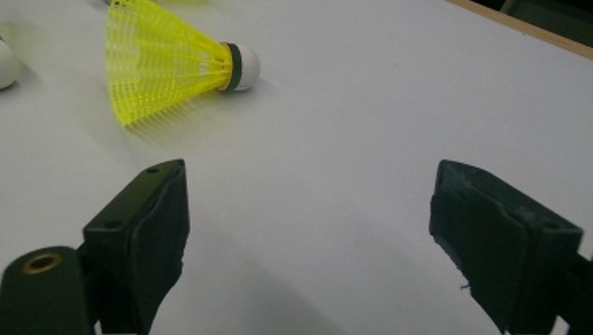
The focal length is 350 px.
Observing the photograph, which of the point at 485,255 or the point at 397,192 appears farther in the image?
the point at 397,192

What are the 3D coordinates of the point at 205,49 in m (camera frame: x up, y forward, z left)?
(0.060, 0.175, 0.047)

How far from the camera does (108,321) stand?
66 millimetres

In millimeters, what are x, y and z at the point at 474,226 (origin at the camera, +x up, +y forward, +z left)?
(-13, 82, -40)

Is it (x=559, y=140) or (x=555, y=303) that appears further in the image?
(x=559, y=140)

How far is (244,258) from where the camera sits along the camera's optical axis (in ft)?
0.457

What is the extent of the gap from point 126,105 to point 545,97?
11.48 inches

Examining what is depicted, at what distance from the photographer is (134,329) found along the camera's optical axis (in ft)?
0.215

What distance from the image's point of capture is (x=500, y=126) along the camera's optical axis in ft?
0.766

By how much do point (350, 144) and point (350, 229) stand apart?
2.18 inches

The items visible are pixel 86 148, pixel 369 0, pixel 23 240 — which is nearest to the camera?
pixel 23 240

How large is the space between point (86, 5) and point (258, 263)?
239 millimetres

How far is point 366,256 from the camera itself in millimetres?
150

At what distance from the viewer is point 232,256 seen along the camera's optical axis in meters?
0.139

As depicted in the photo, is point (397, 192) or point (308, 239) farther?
point (397, 192)

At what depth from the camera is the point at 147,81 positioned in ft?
0.512

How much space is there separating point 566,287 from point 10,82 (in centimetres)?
23.7

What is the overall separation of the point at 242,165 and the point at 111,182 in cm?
5.9

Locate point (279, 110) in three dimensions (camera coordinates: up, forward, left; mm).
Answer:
(34, 204, 10)

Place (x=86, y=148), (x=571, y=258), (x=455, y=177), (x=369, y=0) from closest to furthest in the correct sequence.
(x=571, y=258)
(x=455, y=177)
(x=86, y=148)
(x=369, y=0)

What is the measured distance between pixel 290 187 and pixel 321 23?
0.180 m

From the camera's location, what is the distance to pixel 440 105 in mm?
237

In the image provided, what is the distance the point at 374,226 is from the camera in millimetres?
162
